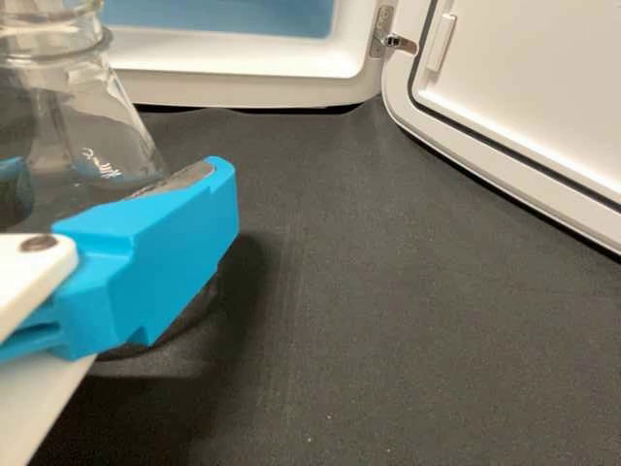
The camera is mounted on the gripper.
Input: Camera-to-pixel column 539, row 340 range? A rough figure will do.
Output: 19 centimeters
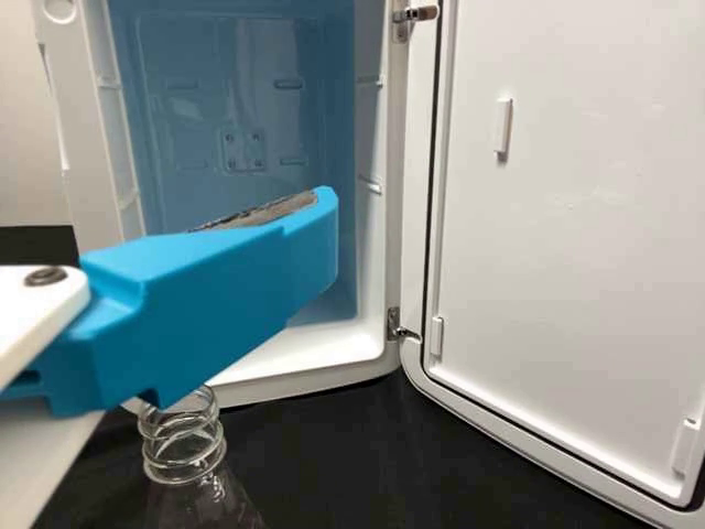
Input: Camera-to-pixel column 606, row 111 range? A rough figure will do.
Output: 27 centimeters
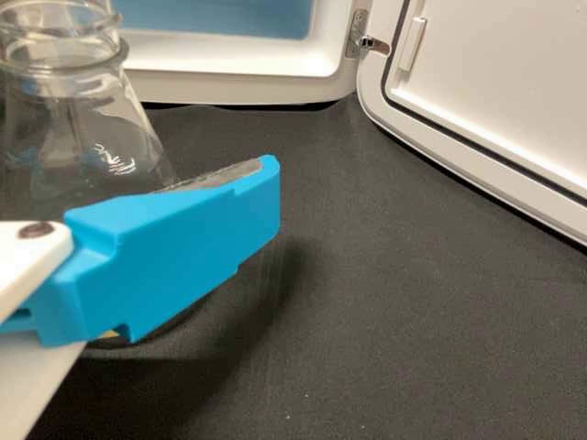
Input: Camera-to-pixel column 193, row 413 range? A rough figure will do.
Output: 15 centimeters
